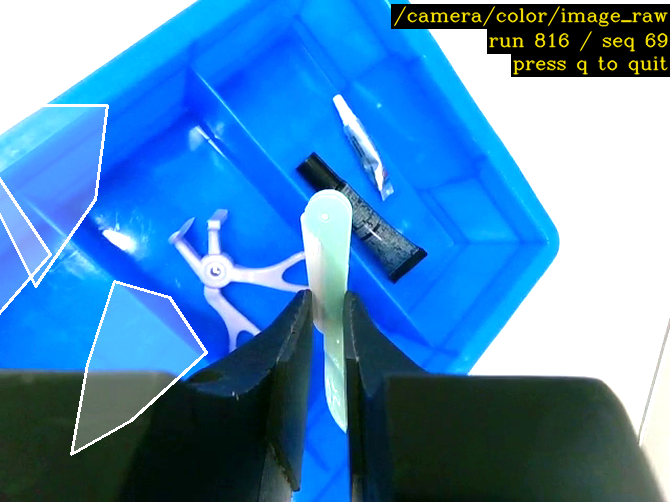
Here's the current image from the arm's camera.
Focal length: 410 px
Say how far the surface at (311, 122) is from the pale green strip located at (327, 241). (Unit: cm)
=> 13.8
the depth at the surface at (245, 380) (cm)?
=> 7.1
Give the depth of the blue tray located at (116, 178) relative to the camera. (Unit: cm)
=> 21.0
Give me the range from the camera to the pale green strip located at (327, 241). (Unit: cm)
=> 13.5
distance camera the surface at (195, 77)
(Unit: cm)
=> 17.2
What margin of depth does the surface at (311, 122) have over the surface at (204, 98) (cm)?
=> 6.5
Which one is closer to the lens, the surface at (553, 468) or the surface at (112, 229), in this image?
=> surface at (553, 468)
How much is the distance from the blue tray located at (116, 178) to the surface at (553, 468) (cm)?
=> 23.0
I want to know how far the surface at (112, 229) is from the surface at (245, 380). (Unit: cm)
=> 17.5
